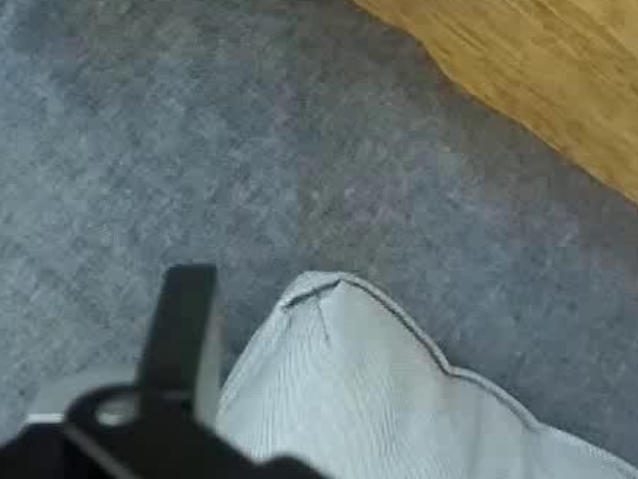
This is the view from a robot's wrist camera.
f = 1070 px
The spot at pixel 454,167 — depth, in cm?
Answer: 83.3 cm
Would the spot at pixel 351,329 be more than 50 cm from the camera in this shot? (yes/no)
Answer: yes
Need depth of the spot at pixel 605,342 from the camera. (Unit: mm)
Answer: 830 mm
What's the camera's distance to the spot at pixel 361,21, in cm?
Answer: 87.7 cm
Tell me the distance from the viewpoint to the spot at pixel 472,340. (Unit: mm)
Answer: 824 mm
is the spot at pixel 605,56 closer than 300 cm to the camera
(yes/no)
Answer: yes
